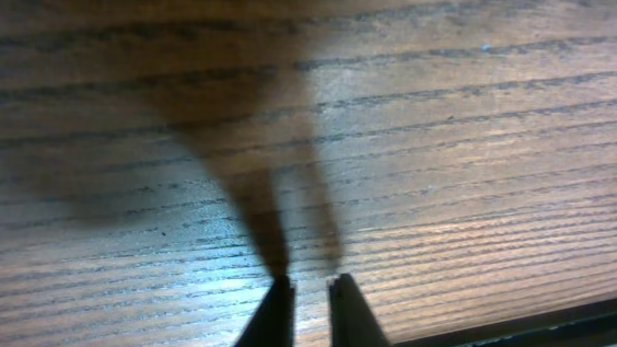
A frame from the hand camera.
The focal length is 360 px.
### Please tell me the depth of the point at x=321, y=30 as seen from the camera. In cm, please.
5.2 cm

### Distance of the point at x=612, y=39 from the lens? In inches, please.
2.6 in

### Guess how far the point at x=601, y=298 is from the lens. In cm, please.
18.3 cm

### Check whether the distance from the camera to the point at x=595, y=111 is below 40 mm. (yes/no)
No

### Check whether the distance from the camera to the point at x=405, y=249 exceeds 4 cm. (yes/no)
Yes

